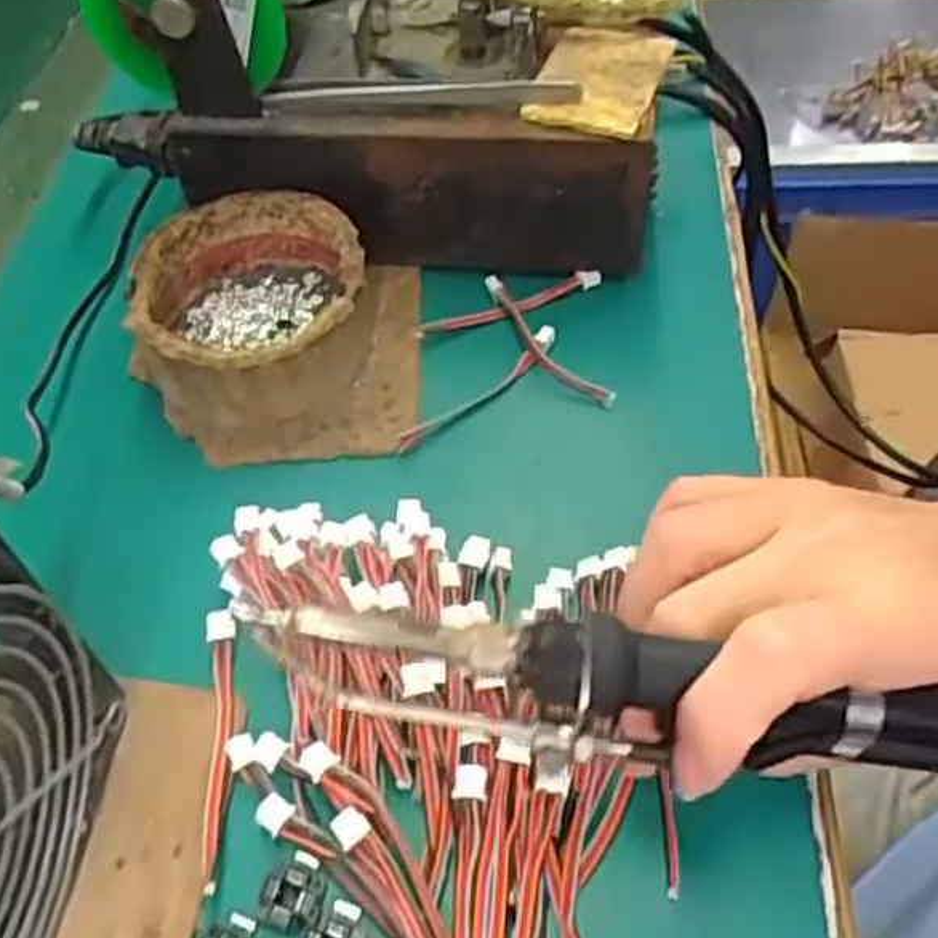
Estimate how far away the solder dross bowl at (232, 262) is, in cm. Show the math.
Edges: (132, 280), (364, 280)
Physical size: about 8.5 cm
Size in the image = 364 - 132 = 232 px
Focal length: about 950 px
Distance from the camera = focal length * physical size / size in the image = 950 * 8.5 / 232 = 34.8 cm
